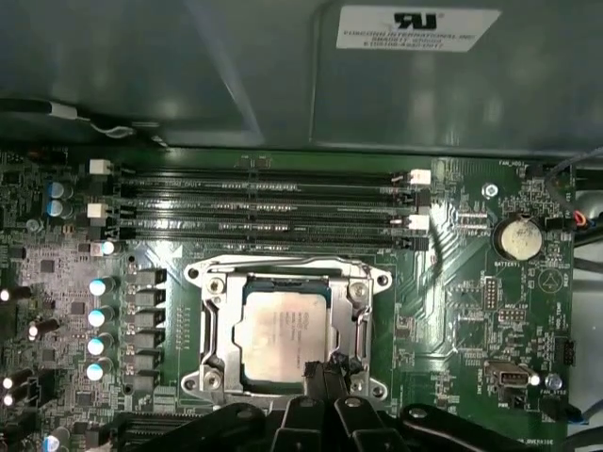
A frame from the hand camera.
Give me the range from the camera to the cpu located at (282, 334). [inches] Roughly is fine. 7 inches
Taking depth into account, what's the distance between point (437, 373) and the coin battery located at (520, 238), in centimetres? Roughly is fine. 8 centimetres
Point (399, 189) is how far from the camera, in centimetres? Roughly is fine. 18 centimetres
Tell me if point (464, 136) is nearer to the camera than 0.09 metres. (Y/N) N
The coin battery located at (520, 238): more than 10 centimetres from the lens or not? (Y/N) Y
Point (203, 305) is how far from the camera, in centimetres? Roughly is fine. 18 centimetres
